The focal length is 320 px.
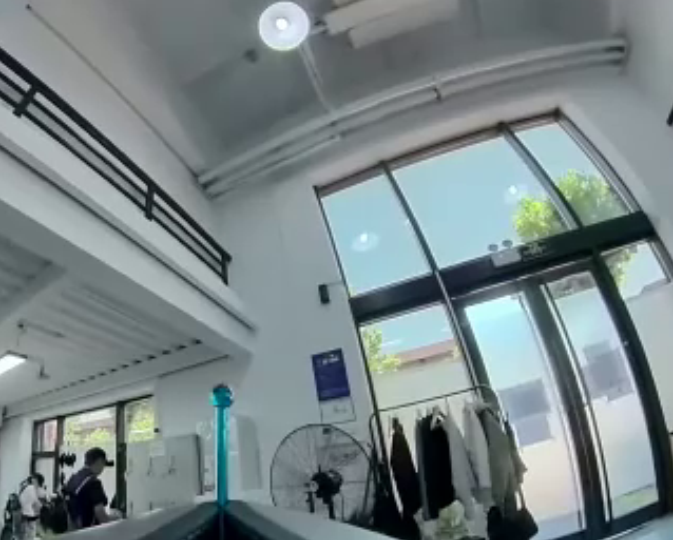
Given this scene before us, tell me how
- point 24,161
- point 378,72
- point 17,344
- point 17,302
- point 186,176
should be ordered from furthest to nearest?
point 378,72, point 186,176, point 17,344, point 17,302, point 24,161

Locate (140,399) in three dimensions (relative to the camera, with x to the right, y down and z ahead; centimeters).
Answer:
(-246.1, 161.8, 328.3)

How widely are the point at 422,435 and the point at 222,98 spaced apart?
15.116ft

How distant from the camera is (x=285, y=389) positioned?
2.795m

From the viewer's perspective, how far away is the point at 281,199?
404.5 cm

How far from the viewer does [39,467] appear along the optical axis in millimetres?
2918

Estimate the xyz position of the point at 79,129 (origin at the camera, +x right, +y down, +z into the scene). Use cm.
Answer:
(-184.7, -122.5, 192.0)

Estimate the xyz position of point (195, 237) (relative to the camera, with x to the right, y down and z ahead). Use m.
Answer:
(-1.408, -0.383, 3.077)

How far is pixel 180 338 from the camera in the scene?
9.779 feet

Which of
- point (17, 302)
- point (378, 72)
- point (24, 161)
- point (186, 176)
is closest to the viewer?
point (24, 161)

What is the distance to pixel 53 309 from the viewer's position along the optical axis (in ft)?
6.324

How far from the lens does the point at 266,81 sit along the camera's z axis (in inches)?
163.83

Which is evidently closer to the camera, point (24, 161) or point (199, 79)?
point (24, 161)

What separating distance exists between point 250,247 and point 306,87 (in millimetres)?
2479

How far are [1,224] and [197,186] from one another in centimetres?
303.7

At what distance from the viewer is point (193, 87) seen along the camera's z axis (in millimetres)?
3850

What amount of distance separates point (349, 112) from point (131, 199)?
2646mm

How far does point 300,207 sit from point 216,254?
1149 millimetres

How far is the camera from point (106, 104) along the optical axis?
2550 mm

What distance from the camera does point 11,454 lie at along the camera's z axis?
2.790 metres

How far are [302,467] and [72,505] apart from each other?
186.3cm

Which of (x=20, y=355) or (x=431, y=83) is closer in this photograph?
(x=20, y=355)

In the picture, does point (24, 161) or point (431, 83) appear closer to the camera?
point (24, 161)
